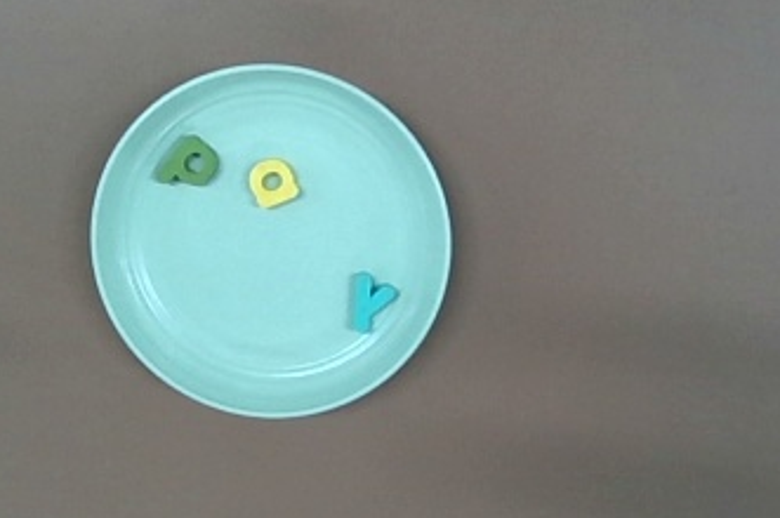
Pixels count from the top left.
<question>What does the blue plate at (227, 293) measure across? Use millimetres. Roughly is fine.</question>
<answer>Approx. 199 mm.</answer>
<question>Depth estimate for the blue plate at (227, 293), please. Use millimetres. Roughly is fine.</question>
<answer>Approx. 533 mm.</answer>
